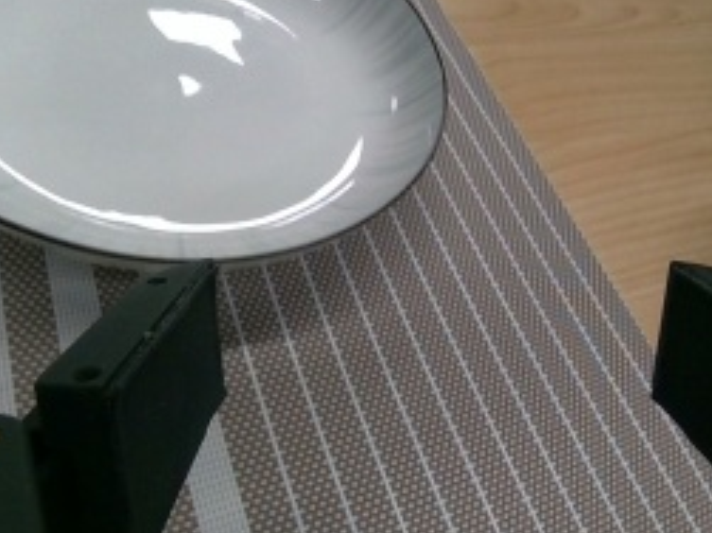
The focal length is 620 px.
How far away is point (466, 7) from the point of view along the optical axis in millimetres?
305

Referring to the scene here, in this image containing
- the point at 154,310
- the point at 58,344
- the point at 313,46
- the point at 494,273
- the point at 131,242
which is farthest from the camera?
the point at 313,46

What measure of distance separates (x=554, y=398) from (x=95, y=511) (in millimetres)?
156

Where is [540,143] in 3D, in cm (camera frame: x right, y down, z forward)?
(8.0, -5.4, 26.3)

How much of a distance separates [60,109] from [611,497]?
210 millimetres

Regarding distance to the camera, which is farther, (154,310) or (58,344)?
(58,344)

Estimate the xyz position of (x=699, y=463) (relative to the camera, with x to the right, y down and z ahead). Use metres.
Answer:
(0.112, 0.064, 0.195)

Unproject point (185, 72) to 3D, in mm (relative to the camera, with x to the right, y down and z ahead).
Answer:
(-61, -71, 226)

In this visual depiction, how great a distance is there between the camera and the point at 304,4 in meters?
0.246

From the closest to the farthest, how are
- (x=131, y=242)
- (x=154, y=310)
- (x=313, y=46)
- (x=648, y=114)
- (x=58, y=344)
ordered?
(x=154, y=310), (x=58, y=344), (x=131, y=242), (x=313, y=46), (x=648, y=114)

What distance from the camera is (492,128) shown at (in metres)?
0.258

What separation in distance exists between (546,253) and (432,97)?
2.80 inches

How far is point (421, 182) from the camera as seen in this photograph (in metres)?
0.229

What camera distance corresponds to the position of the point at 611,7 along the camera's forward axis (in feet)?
1.147

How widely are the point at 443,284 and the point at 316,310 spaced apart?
46 mm

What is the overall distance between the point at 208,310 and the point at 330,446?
0.087 meters

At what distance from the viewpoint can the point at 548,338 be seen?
0.676 feet

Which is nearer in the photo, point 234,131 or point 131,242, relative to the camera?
point 131,242

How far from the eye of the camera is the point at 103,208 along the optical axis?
18.6 cm

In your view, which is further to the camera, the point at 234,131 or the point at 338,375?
the point at 234,131

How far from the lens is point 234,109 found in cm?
22.3

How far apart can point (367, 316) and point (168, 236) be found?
2.53 inches

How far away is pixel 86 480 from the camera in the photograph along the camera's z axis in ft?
0.224
